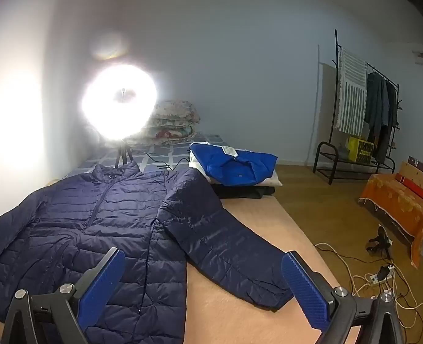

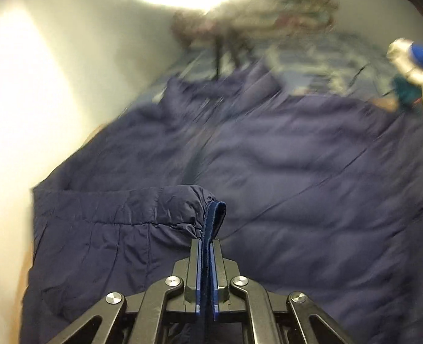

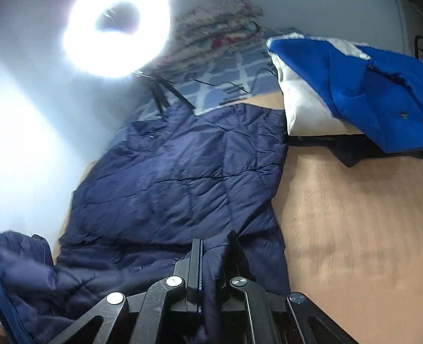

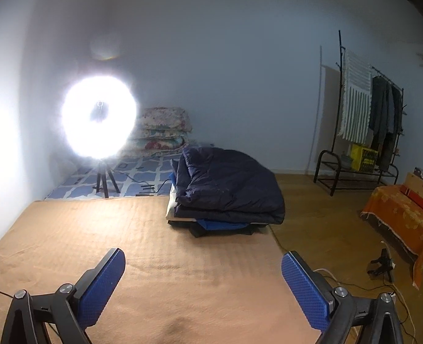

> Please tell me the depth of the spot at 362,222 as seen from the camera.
The camera is 1.15 metres from the spot at 362,222.
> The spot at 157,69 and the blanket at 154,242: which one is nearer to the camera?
The blanket at 154,242 sits closer.
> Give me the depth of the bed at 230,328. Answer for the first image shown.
Close to 0.22 metres.
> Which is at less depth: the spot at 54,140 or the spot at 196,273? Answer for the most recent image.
Going with the spot at 196,273.
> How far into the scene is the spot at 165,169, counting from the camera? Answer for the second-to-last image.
Somewhere near 0.33 metres.
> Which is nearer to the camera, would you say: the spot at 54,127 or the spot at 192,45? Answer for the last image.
Should be the spot at 54,127.
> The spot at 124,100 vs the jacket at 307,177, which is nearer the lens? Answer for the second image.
It looks like the jacket at 307,177 is nearer.
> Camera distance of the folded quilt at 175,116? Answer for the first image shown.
1.41 metres.
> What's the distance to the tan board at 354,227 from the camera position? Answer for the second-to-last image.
I'd estimate 0.17 metres.
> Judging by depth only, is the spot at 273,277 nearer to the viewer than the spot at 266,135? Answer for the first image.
yep
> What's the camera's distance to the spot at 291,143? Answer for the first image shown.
About 2.08 metres from the camera.
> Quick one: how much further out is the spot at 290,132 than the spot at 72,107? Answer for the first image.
About 1.07 metres further away.
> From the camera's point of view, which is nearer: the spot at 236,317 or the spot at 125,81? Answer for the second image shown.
Pretty sure it's the spot at 236,317.
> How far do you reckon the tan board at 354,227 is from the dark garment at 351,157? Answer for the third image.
Around 0.10 metres.
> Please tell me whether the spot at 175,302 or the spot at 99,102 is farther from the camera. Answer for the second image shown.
The spot at 99,102.
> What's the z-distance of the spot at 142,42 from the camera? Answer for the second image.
It's roughly 0.68 metres from the lens.
